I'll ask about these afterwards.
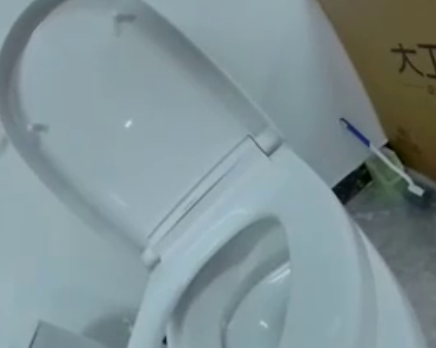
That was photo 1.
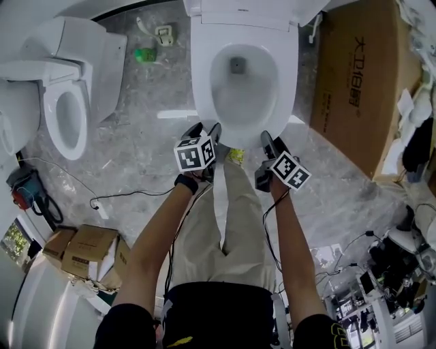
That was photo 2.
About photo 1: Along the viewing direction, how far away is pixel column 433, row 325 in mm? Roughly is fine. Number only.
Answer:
339
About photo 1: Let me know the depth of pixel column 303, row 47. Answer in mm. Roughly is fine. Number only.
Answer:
665
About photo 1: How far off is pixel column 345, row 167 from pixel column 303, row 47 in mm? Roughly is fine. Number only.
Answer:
398
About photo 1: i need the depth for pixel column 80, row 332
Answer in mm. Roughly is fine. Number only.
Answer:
906
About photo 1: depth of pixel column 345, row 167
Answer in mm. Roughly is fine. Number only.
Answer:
796
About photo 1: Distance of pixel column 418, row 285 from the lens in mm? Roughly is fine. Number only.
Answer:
433
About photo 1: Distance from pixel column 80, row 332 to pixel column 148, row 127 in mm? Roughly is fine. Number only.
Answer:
923
